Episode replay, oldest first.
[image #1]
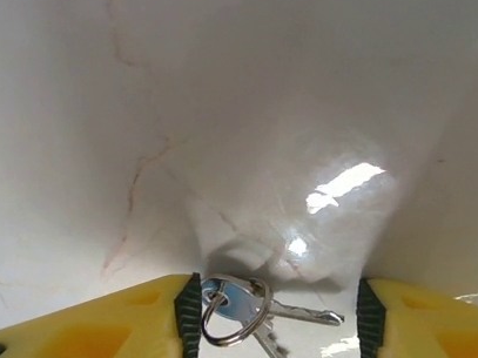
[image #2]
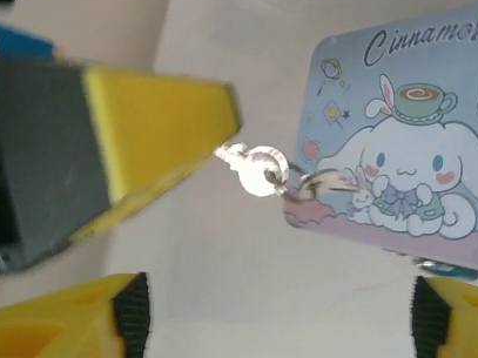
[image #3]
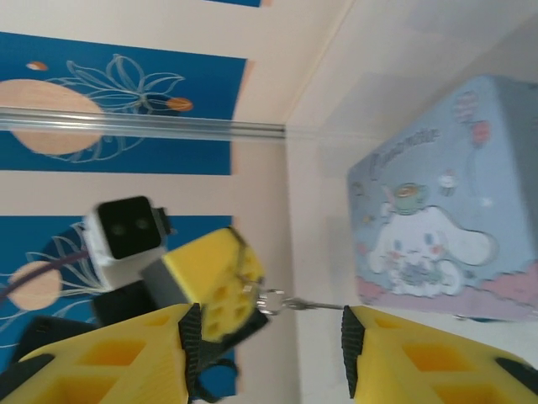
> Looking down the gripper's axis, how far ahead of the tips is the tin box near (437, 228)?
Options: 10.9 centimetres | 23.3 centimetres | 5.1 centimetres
10.9 centimetres
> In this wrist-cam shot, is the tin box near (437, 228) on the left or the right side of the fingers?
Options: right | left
right
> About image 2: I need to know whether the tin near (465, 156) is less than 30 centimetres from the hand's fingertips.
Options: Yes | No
Yes
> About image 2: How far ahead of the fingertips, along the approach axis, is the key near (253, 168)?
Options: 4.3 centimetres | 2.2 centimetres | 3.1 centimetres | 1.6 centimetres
4.3 centimetres
